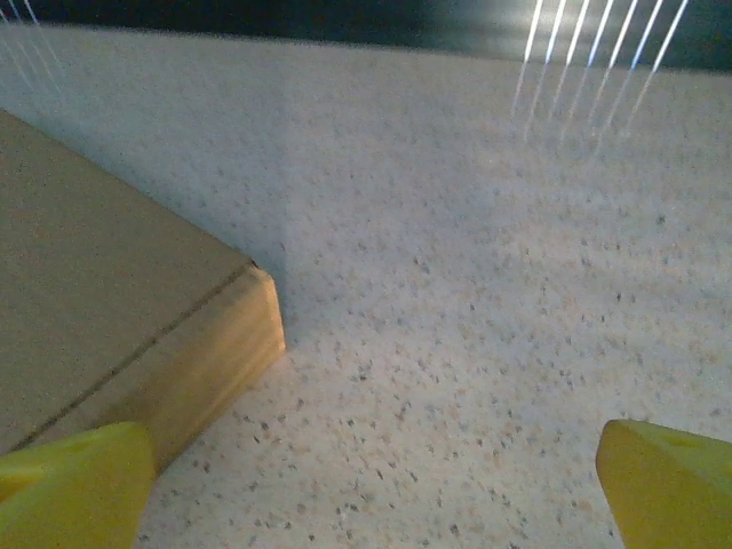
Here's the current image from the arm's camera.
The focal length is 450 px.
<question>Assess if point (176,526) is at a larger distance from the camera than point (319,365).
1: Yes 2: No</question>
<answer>2</answer>
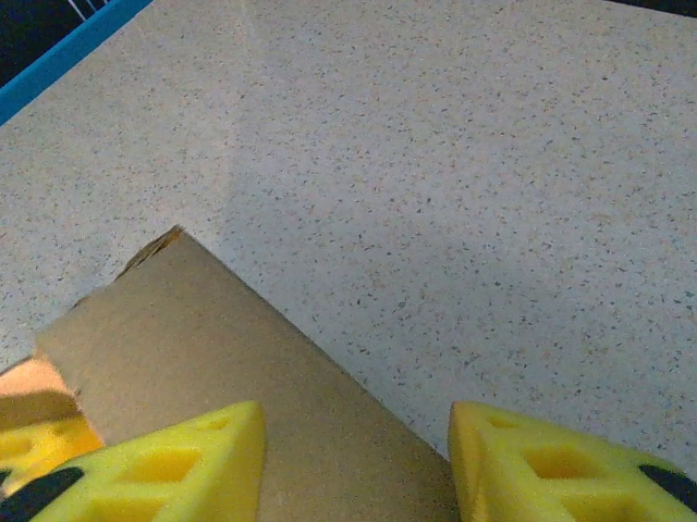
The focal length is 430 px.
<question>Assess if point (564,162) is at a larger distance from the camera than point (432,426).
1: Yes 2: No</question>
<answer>1</answer>
